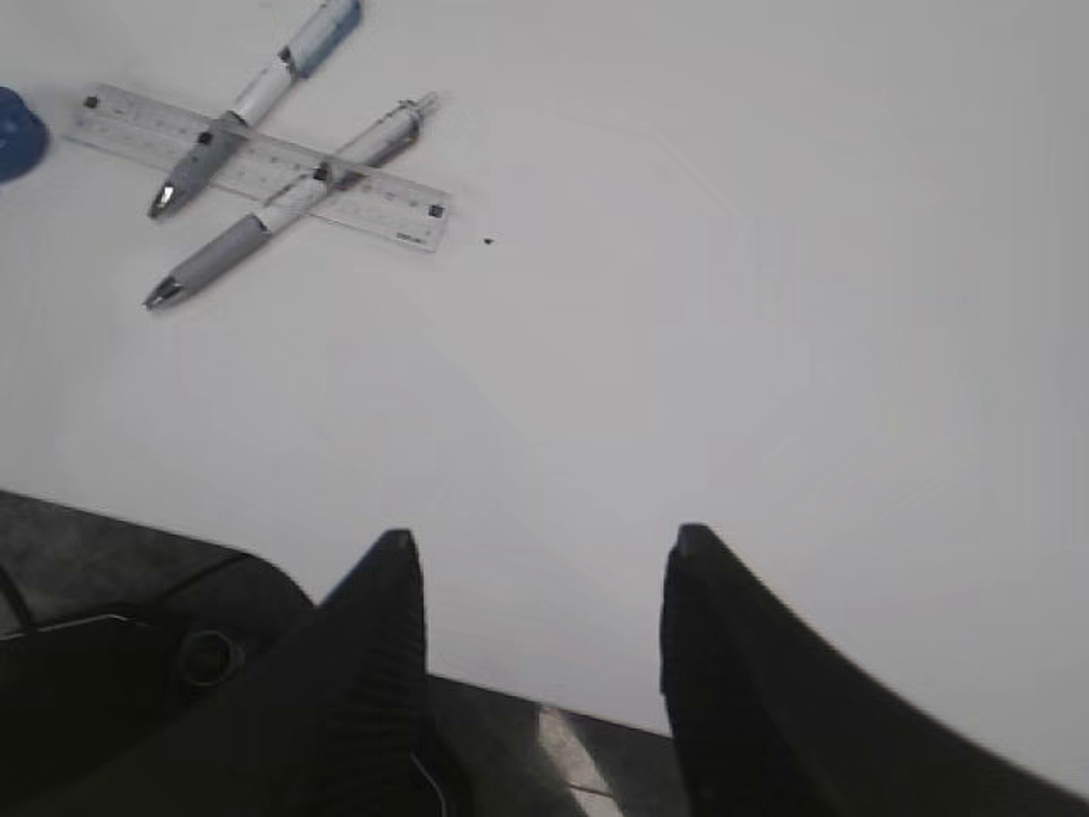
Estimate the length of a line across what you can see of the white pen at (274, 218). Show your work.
Real size ≈ 14.9 cm
Edges: (148, 309), (437, 102)
Size in the image = √((437 − 148)² + (309 − 102)²) = 355 px
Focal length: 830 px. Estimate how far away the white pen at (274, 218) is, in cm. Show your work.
Depth = focal length × real size ÷ size in the image = 830 × 14.9 ÷ 355 = 34.8 cm
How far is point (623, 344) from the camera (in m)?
0.337
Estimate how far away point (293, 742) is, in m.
0.069
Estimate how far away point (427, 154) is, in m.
0.362
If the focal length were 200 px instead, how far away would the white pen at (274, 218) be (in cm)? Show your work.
Depth = focal length × real size ÷ size in the image = 200 × 14.9 ÷ 355 = 8.4 cm
